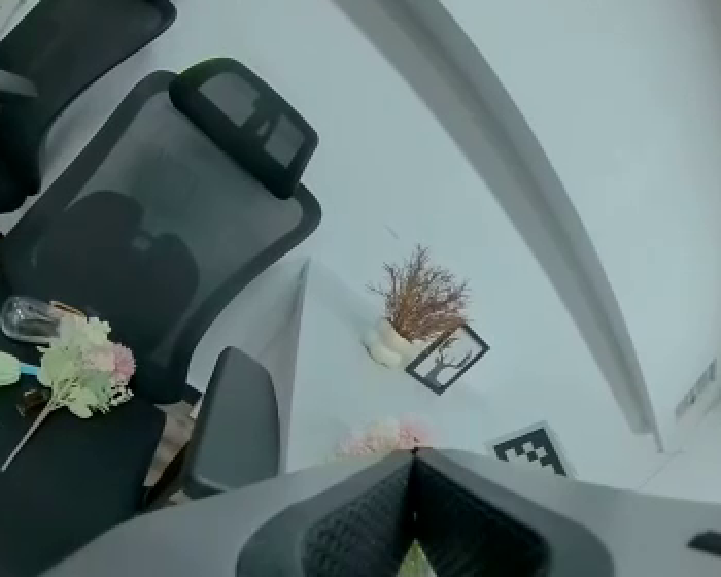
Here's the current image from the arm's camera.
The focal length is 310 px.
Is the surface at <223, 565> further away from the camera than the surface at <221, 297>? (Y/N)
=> N
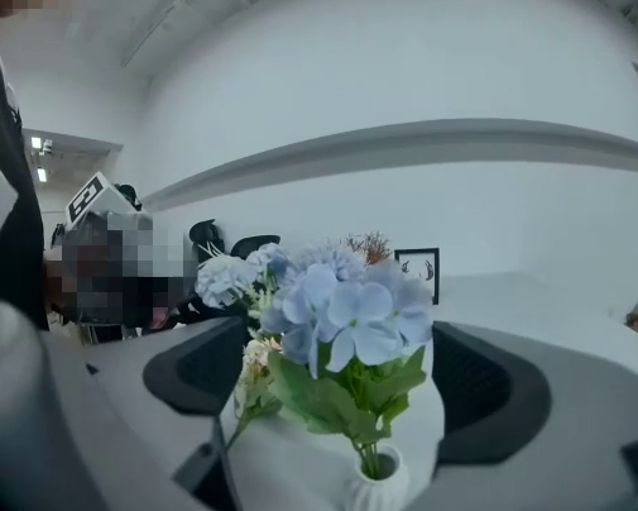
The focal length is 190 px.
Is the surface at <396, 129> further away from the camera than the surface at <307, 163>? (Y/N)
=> N
